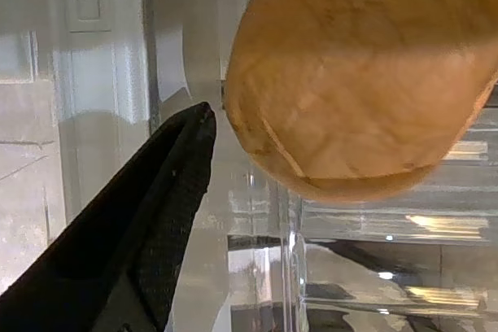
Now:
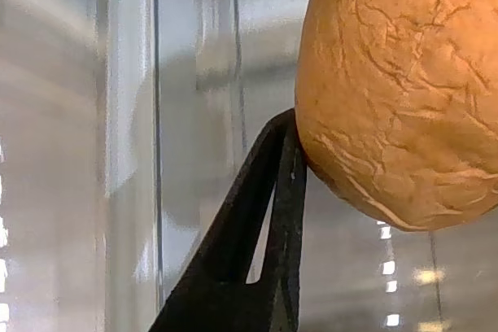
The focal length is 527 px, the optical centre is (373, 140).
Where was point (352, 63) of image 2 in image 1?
moved
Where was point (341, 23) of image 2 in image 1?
moved
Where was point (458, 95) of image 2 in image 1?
moved
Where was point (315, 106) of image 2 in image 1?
moved
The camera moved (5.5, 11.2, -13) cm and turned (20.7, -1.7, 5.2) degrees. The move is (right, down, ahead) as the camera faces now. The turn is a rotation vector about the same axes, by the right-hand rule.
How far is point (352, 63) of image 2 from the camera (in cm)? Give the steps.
Same point in image 1: it moved, so can't triangulate
Estimated depth ≈ 9.0 cm
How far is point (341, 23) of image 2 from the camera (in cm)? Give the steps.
Same point in image 1: it moved, so can't triangulate
Estimated depth ≈ 9.1 cm
